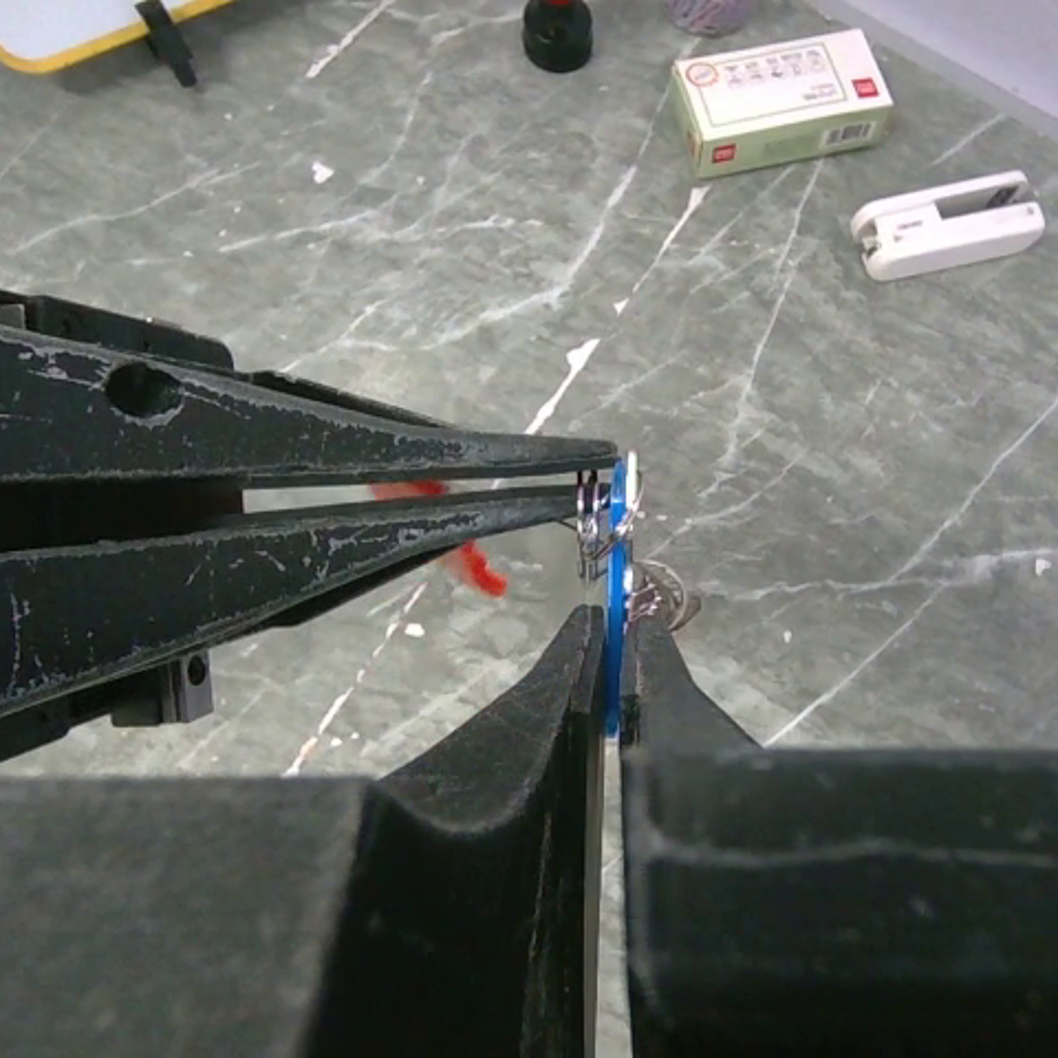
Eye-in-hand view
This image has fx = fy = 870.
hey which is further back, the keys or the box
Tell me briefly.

The box sits farther back.

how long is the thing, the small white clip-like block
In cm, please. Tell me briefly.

It's 10.1 cm long.

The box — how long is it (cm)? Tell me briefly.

Estimated 11.6 cm.

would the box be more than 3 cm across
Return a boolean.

True

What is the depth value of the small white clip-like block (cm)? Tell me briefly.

Estimated at 46.7 cm.

